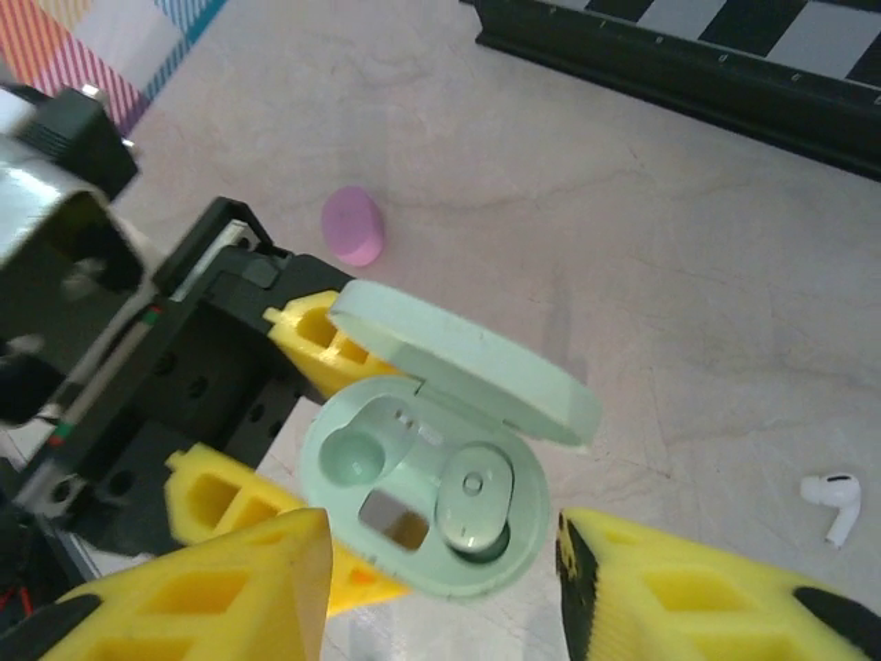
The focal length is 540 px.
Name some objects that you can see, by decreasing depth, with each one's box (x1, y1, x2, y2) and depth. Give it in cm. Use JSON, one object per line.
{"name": "colorful striped cloth", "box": [0, 0, 226, 134], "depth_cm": 61.0}
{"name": "pink oval object", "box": [321, 186, 384, 267], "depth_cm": 38.4}
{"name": "white wireless earbud", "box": [800, 474, 862, 548], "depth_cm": 23.8}

